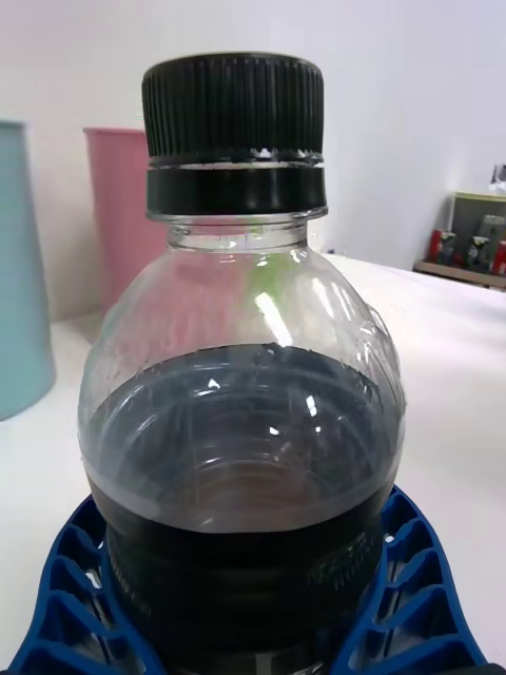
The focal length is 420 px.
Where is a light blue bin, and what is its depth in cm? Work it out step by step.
Location: (26, 364)
Endpoints: (27, 166), (27, 406)
Size in the image = 406 - 166 = 240 px
Physical size ≈ 19.5 cm
Depth = focal length × physical size / size in the image = 420 × 19.5 / 240 = 34.1 cm
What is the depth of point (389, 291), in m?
0.73
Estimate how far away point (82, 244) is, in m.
0.53
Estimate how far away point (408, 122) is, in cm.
110.1
